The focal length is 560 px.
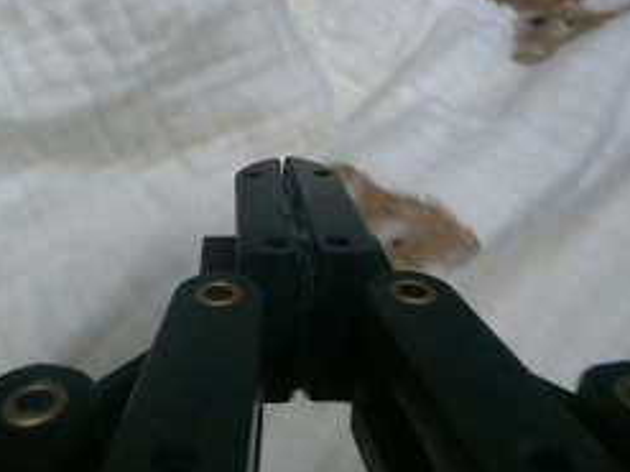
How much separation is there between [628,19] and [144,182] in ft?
0.614

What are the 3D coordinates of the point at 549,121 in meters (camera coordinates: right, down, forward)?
(0.076, -0.038, 0.191)

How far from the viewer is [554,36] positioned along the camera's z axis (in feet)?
0.672

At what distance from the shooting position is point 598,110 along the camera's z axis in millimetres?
197

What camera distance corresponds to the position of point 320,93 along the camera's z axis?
6.82 inches

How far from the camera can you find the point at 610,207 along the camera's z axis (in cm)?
18.5

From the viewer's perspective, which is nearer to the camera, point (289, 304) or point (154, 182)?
point (289, 304)

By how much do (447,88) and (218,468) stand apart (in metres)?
0.161

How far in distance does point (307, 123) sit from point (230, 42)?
3.5 centimetres

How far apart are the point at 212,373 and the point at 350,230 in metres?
0.035

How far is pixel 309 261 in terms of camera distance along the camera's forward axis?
3.39 inches

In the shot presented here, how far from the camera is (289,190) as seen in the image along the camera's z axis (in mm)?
109

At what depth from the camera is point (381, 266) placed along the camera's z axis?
0.086 metres

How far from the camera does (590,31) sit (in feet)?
0.688

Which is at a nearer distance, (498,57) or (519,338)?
(519,338)

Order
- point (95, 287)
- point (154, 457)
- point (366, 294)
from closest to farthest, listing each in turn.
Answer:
1. point (154, 457)
2. point (366, 294)
3. point (95, 287)

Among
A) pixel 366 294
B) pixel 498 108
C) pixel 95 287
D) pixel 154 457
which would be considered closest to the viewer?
pixel 154 457

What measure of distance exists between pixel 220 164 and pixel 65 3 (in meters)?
0.067

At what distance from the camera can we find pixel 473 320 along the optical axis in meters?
0.073

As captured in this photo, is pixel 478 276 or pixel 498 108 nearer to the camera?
pixel 478 276

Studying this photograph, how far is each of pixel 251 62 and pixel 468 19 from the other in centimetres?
8.1

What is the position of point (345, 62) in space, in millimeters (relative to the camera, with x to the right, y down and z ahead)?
(9, -56, 180)

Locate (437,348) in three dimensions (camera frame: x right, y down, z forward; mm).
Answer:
(14, 13, 67)
